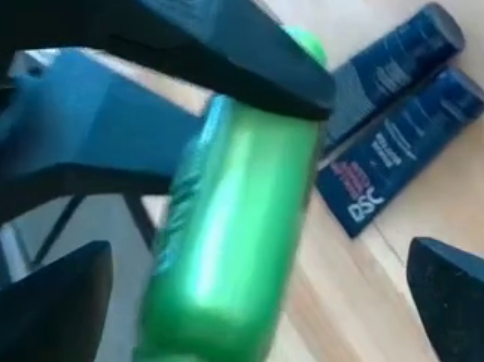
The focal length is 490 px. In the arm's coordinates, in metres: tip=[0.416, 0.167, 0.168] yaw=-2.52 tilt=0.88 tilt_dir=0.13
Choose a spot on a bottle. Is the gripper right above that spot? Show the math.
Bottle: pixel (228, 230)
Going straight down, the gripper lands at: (275, 270)
Offset right in the picture ≈ 0.008 m (measured in the arm's xy plane; from this camera angle, the point appears left of the landing spot)
Offset up in the picture ≈ 0.011 m
Picture right, in the arm's axes = (cos(yaw), sin(yaw)) = (cos(-2.52), sin(-2.52)) = (-0.813, -0.582)
Picture up, in the arm's axes = (-sin(yaw), cos(yaw)) = (0.582, -0.813)
Move = offset right × picture right + offset up × picture up = 0.008 × (-0.813, -0.582) + 0.011 × (0.582, -0.813) = (0.000, -0.014) m
Target = tip + move = (0.416, 0.167) + (0.000, -0.014) = (0.416, 0.153) m
Distance to move = √(0.000² + (-0.014)²) = 0.014 m
Lined up (within 0.02 m)? 0.014 < 0.02, so yes
